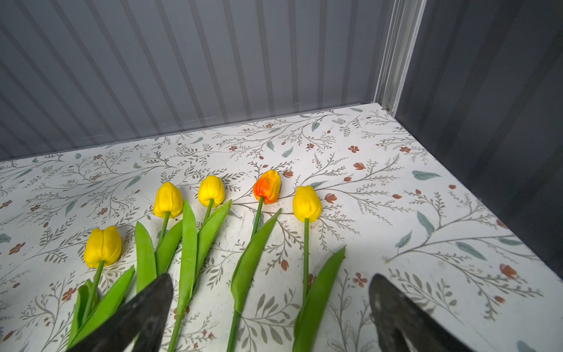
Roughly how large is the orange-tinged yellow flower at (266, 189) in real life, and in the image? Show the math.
True size ≈ 3.9 cm
Opposite edges: (264, 200), (270, 170)
Size in the image = √((270 − 264)² + (200 − 170)²) = 31 px
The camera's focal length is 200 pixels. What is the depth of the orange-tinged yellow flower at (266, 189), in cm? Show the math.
Distance = focal length × true size ÷ size in the image = 200 × 3.9 ÷ 31 = 25.2 cm
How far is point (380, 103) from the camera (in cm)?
42.2
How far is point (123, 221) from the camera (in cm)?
27.5
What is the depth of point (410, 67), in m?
0.369
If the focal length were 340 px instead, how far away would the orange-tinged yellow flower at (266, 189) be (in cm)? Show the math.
Distance = focal length × true size ÷ size in the image = 340 × 3.9 ÷ 31 = 42.8 cm
